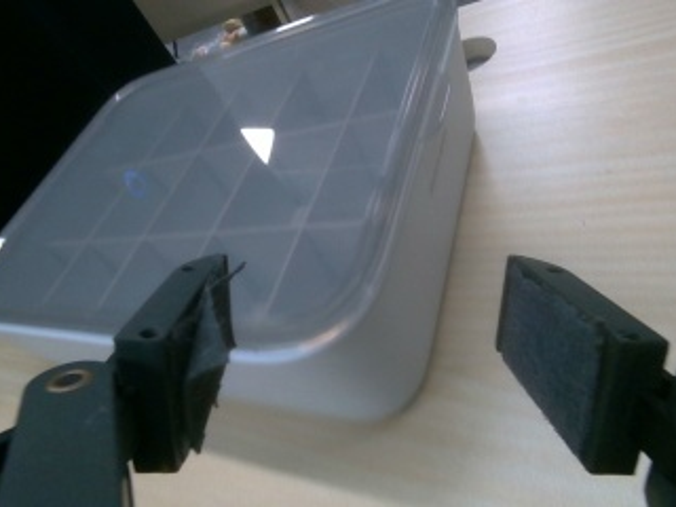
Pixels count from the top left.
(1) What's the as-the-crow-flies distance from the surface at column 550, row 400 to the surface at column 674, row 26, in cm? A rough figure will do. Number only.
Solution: 31
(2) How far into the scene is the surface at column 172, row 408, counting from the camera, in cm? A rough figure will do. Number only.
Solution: 7
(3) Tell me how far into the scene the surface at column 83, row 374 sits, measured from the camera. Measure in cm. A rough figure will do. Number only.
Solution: 7
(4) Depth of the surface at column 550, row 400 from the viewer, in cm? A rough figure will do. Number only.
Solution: 8
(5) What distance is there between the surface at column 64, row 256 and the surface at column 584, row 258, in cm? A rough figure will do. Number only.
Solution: 30
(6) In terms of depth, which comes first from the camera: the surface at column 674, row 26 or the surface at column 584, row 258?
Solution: surface at column 584, row 258
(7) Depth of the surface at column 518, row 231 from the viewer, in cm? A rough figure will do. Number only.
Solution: 25
